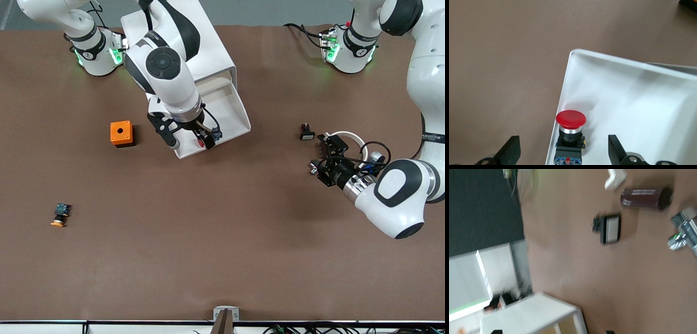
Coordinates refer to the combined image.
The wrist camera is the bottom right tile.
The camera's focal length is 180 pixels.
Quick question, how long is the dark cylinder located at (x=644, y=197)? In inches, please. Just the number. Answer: 2.5
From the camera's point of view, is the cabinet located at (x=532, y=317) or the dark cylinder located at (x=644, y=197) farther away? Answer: cabinet
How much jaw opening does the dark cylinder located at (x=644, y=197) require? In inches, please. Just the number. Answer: 0.9
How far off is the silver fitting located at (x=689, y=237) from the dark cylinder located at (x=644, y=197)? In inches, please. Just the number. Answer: 2.9
